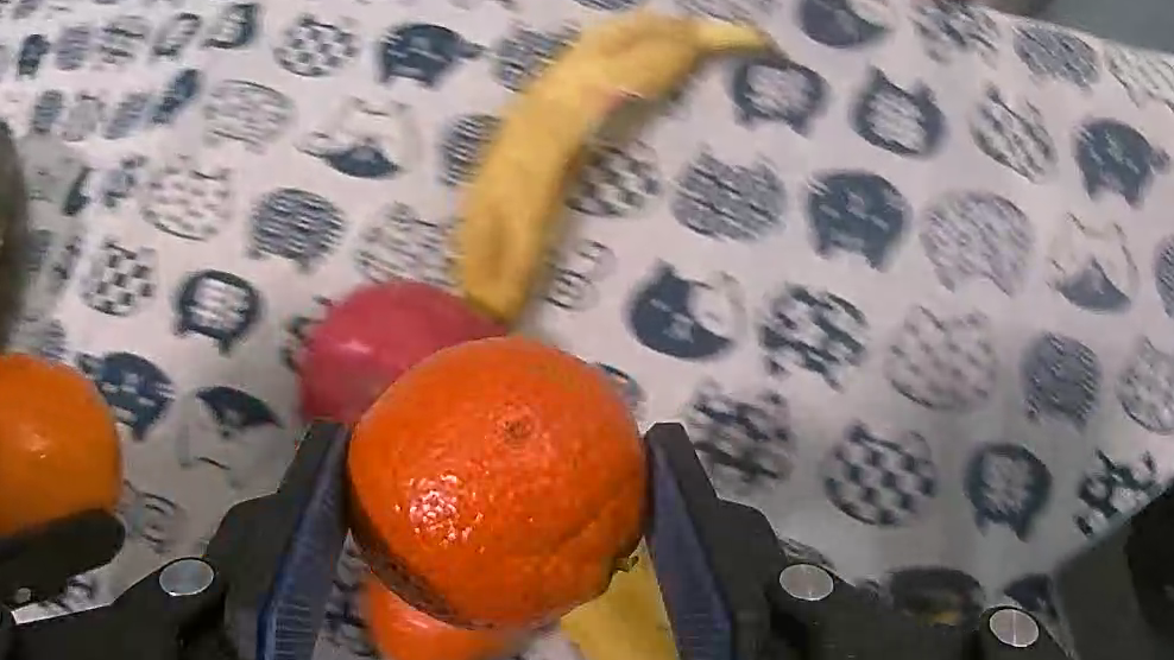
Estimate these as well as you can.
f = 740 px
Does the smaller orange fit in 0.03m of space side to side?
no

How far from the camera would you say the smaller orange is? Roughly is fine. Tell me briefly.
Depth: 0.10m.

